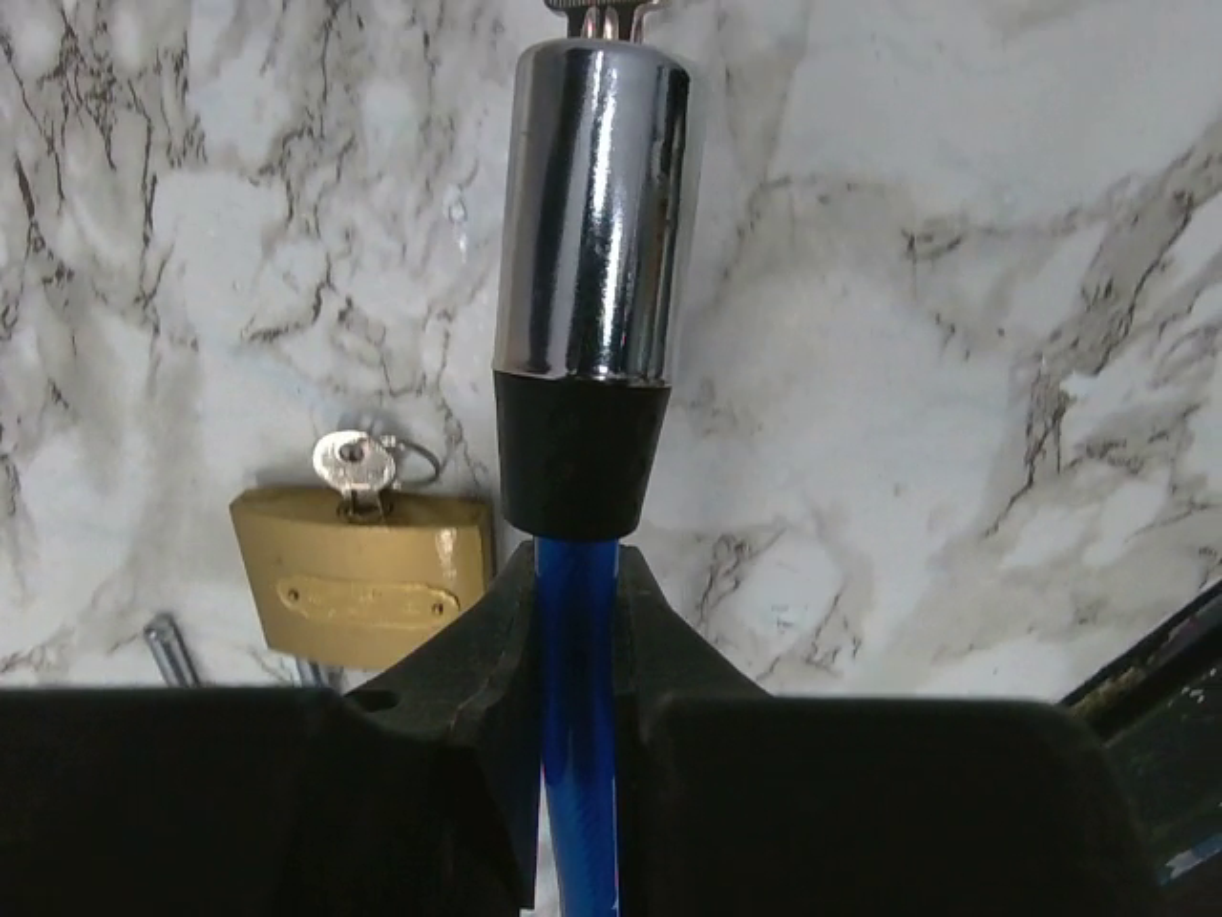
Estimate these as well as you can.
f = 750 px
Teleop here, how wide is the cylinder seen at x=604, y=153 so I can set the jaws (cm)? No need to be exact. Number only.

2

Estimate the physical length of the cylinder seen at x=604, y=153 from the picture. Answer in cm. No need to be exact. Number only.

4

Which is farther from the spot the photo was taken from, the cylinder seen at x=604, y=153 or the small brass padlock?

small brass padlock

